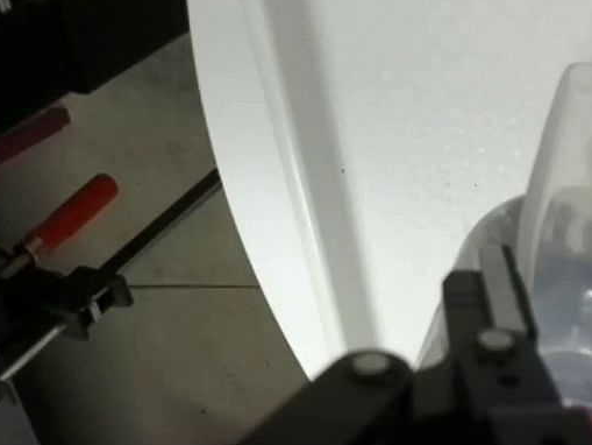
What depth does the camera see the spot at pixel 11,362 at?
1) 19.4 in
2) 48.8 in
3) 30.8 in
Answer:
1)
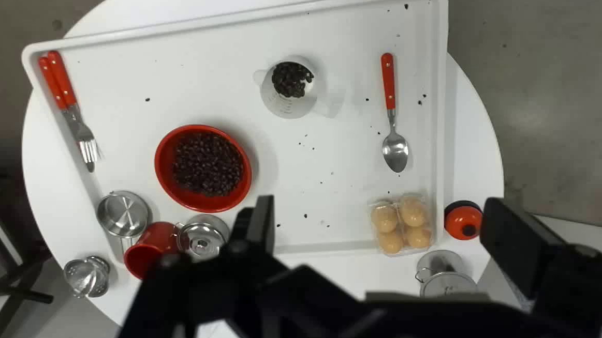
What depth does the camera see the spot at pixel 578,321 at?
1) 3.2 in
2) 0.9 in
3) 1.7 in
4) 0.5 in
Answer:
1)
